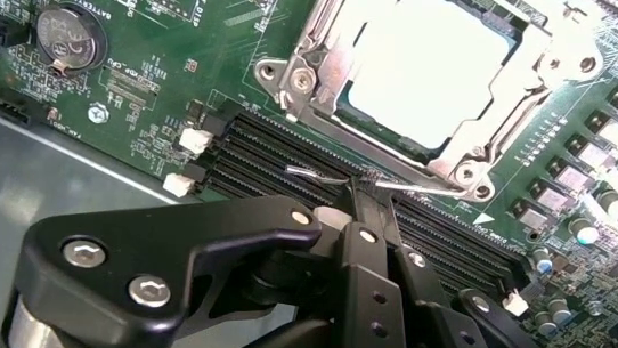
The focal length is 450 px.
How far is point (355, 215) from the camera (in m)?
0.138
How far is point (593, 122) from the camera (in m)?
0.160
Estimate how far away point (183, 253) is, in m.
0.085
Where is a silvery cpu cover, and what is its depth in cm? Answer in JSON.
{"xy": [320, 42], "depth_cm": 14.9}
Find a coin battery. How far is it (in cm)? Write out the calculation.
Pixel: (67, 35)
Edge pixels: (37, 47), (100, 27)
Size in the image = √((100 − 37)² + (47 − 27)²) = 66 px
Real size ≈ 2.4 cm
Distance from the camera = focal length × real size ÷ size in the image = 450 × 2.4 ÷ 66 = 16.4 cm
